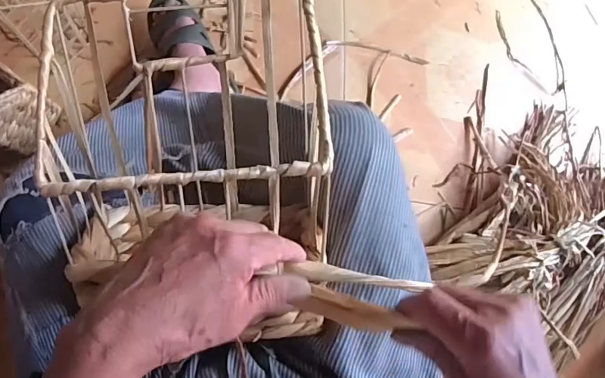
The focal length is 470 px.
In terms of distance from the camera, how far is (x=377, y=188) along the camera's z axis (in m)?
0.44

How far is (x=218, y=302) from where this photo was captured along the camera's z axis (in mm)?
269

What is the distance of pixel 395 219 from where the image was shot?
17.07 inches

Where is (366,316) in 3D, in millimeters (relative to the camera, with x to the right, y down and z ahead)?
(45, 84, 304)

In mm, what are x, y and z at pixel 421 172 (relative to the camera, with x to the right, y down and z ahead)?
(246, -36, 934)

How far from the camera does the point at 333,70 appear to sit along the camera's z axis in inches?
37.02

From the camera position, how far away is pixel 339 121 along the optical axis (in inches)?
18.10

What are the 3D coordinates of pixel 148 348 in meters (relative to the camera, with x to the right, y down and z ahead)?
(-0.087, 0.093, 0.246)

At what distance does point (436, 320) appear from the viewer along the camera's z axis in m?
0.28

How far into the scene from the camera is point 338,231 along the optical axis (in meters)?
0.42

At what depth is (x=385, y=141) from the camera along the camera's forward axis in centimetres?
45.5

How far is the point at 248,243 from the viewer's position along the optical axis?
28.7cm
